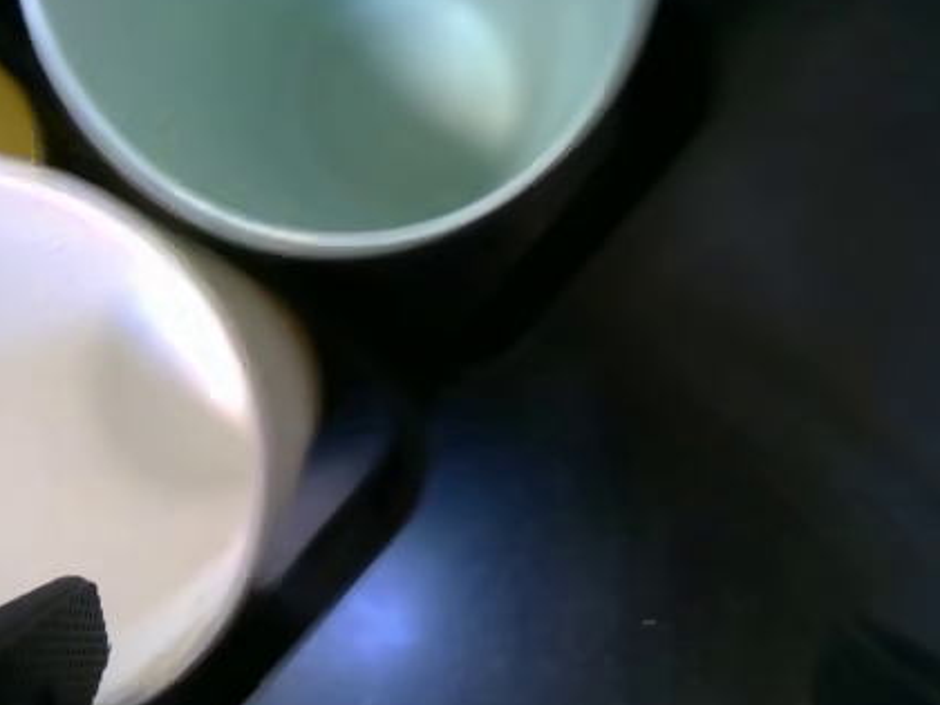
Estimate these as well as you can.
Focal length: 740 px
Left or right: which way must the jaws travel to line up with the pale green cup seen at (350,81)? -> left
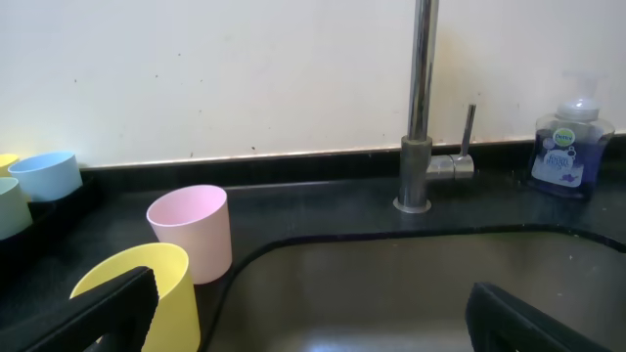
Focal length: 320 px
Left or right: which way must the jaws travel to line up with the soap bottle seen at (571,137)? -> right
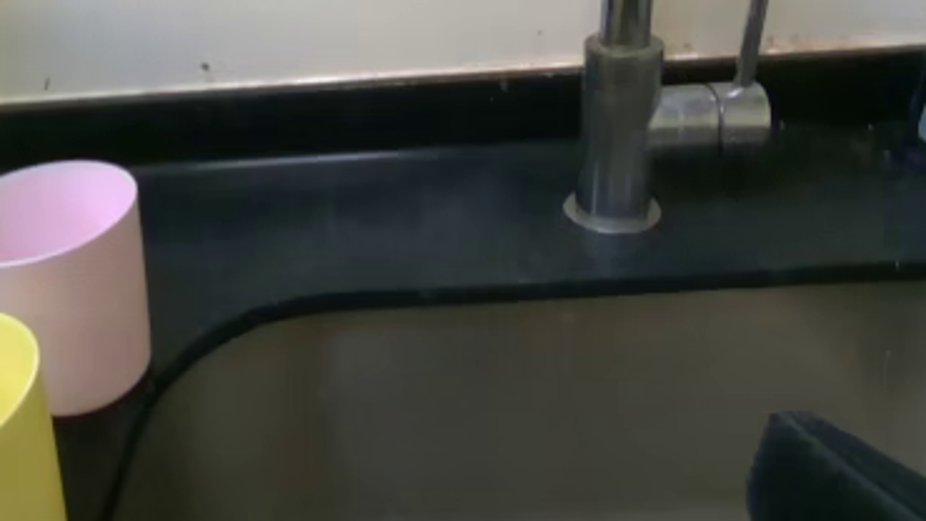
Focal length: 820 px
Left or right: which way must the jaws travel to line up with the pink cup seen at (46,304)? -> left
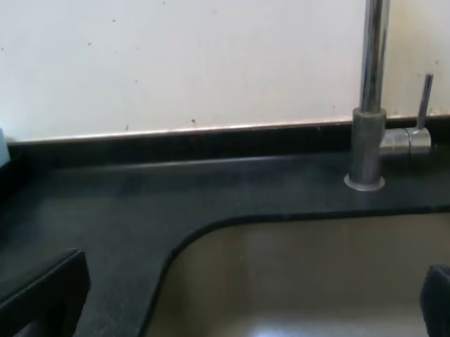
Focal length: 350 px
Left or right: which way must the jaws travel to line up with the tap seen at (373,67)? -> right
